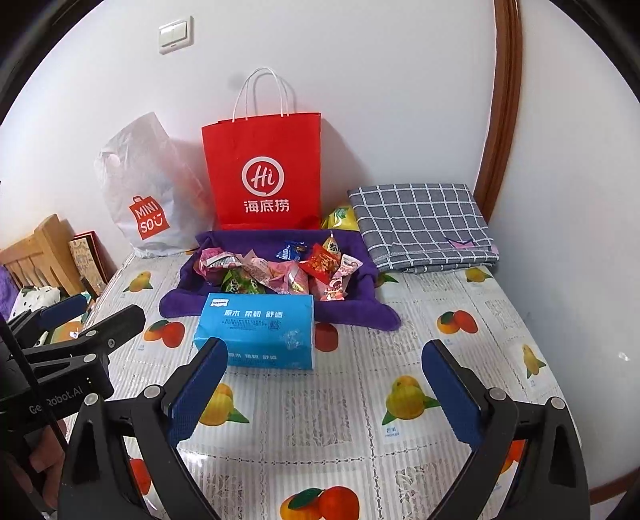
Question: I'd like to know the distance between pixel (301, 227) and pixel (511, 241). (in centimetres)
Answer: 54.9 cm

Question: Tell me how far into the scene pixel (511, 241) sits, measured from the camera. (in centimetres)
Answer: 52.1 cm

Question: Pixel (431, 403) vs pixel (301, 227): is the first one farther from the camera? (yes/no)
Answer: no

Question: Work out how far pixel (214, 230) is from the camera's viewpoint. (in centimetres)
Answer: 53.1 cm

